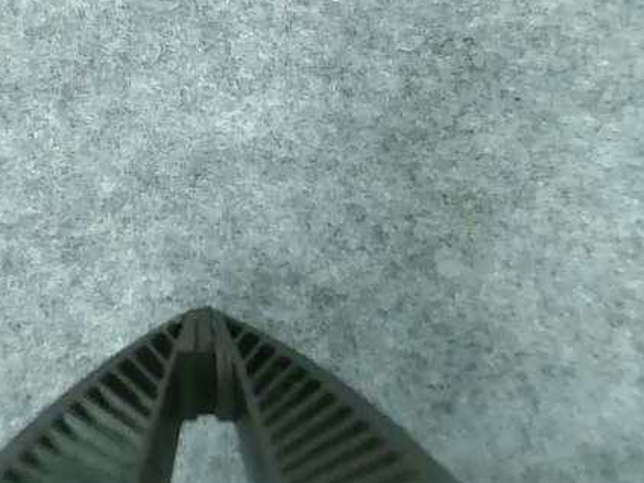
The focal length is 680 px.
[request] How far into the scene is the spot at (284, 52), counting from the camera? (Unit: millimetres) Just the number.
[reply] 177
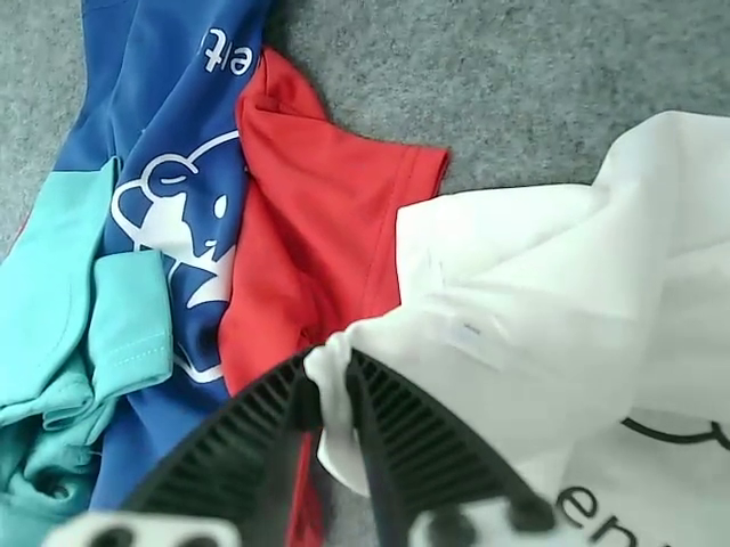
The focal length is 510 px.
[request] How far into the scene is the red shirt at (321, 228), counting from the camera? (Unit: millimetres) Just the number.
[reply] 219
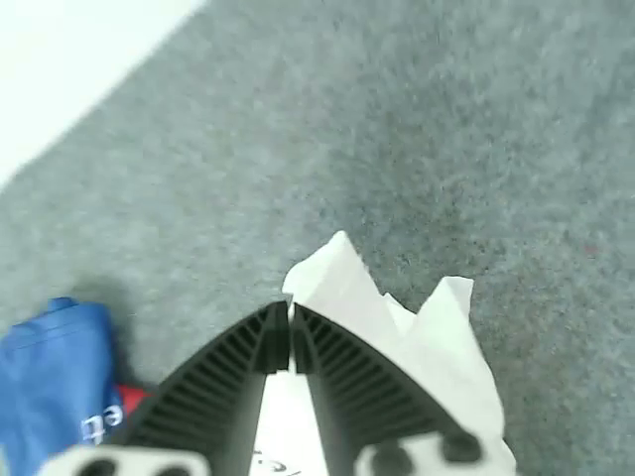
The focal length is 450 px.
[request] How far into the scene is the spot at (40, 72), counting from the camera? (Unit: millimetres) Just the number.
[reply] 330
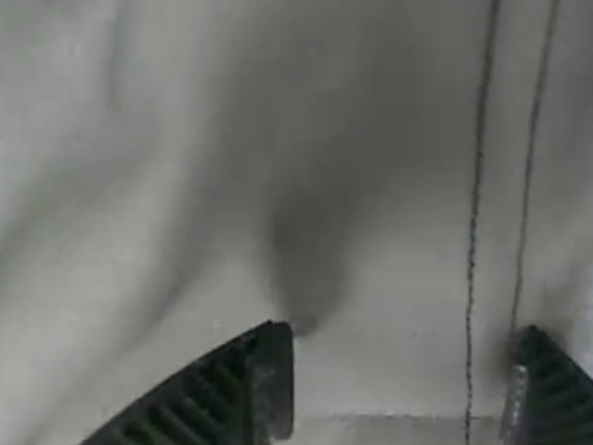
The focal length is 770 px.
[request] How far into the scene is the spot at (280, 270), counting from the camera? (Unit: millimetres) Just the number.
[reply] 126
